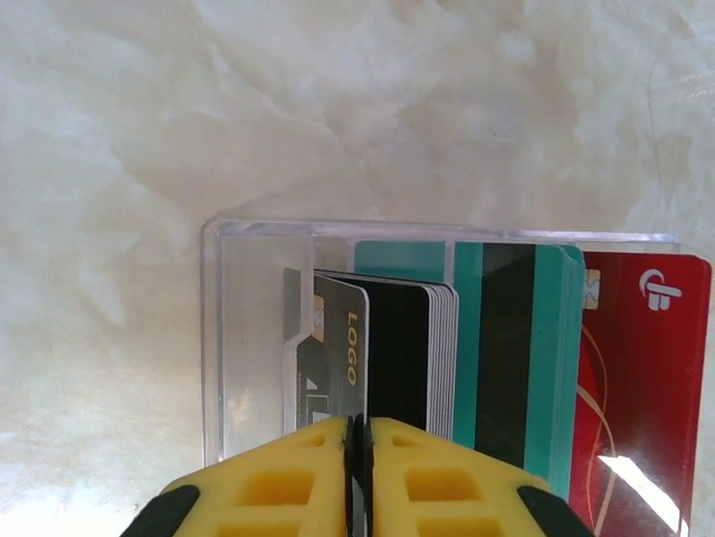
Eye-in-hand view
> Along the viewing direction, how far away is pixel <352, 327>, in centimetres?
About 9.8 centimetres.
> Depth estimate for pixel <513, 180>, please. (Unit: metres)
It's roughly 0.173 metres from the lens.
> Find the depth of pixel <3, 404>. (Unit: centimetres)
I'd say 11.3 centimetres.
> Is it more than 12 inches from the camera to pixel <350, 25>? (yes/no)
no
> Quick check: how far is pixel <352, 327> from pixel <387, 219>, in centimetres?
It's about 6.3 centimetres.
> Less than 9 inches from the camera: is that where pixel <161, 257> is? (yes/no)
yes
